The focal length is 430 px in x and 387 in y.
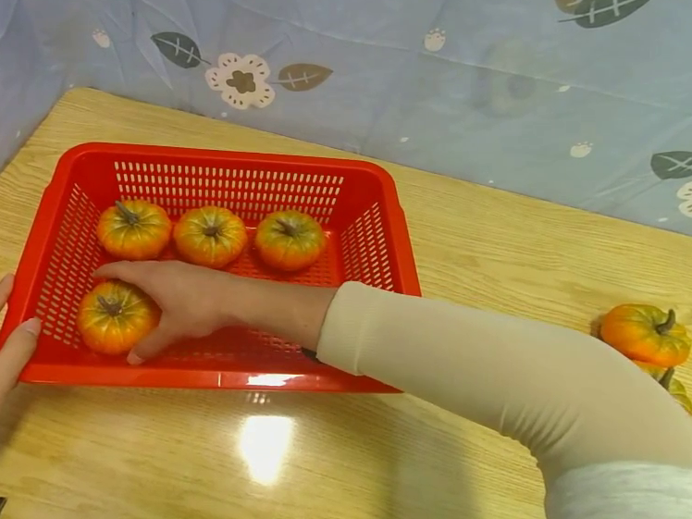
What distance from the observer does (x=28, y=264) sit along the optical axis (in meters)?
0.320

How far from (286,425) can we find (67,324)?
234 mm

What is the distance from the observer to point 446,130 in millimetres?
589

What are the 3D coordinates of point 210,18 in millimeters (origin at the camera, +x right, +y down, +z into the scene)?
(-154, -309, 470)

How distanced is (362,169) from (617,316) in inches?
13.29

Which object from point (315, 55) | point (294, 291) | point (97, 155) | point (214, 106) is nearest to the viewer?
point (294, 291)

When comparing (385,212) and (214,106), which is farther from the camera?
(214,106)

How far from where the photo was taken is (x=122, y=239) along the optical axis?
410 millimetres

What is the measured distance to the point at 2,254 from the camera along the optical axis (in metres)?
0.418

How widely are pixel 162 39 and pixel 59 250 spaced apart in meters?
0.330

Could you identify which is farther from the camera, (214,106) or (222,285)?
(214,106)

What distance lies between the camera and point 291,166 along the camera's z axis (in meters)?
0.473

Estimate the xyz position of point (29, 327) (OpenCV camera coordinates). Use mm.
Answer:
(-243, 60, 295)

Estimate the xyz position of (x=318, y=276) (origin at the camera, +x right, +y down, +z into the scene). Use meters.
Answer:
(-0.033, 0.022, 0.511)

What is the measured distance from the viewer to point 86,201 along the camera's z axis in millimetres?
403

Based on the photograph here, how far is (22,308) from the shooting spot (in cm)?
30.4

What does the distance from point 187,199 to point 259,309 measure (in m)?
0.215

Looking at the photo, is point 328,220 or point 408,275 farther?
point 328,220

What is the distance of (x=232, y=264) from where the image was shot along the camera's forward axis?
481 mm

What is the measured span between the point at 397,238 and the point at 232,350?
209mm

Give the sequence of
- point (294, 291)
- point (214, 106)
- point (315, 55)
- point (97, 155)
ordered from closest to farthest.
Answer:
point (294, 291)
point (97, 155)
point (315, 55)
point (214, 106)

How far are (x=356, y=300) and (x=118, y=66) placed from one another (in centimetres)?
50.2

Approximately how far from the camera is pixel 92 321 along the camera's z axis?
0.359 m
